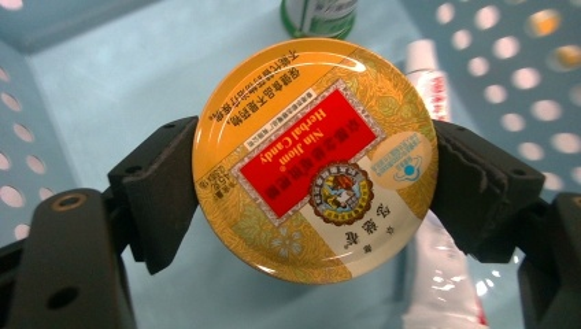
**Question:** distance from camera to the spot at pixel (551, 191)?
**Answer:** 0.129 m.

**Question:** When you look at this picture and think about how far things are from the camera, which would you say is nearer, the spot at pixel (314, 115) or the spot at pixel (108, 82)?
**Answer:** The spot at pixel (314, 115).

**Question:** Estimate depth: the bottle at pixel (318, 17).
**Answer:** 0.134 m.

